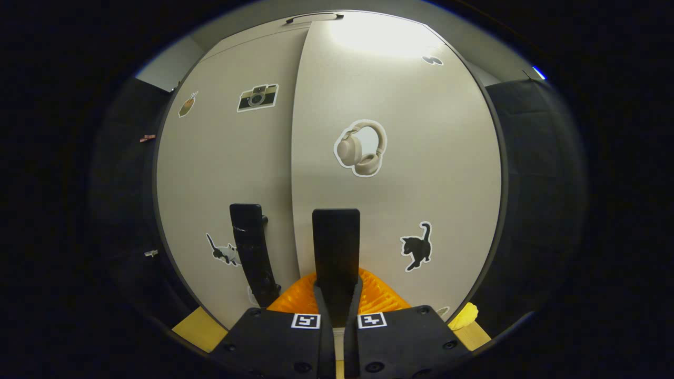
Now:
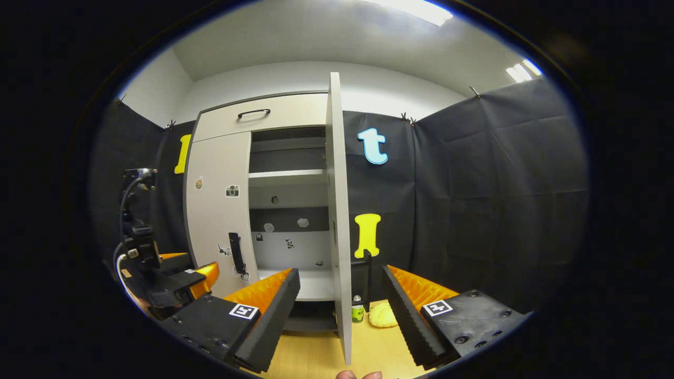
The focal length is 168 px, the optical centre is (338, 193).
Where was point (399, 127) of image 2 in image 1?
hidden
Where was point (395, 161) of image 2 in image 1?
hidden
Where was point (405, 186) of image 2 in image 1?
hidden
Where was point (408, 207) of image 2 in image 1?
hidden
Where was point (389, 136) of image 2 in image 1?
hidden
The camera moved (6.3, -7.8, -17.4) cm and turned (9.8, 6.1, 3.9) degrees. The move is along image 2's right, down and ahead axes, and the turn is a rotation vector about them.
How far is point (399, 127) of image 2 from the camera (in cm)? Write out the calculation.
Match in image 1: hidden, so can't triangulate
Estimated depth ≈ 114.6 cm
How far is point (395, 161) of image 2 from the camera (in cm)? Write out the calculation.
Match in image 1: hidden, so can't triangulate
Estimated depth ≈ 106.3 cm
